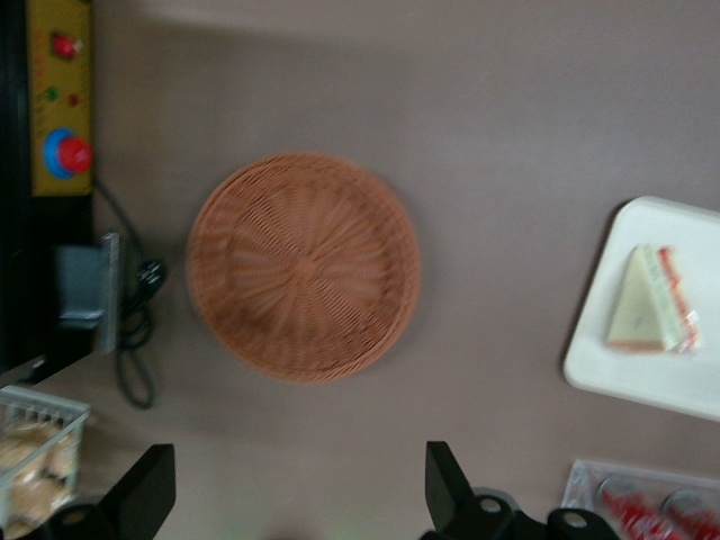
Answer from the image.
Prompt: Of the sandwich at (653,302) and the spot at (493,456), which sits deeper in the scene?
Response: The spot at (493,456).

Prompt: So is the reddish-brown wicker basket at (305,267) further from the camera than 400 mm, would you say?
Response: Yep.

Prompt: Quick check: how far is the spot at (583,143) from the reddish-brown wicker basket at (305,267)? Answer in millimetres.
Response: Around 391 mm.

Prompt: What depth does the camera see the cream tray at (630,372) at? Answer in millimetres.
Response: Around 602 mm.

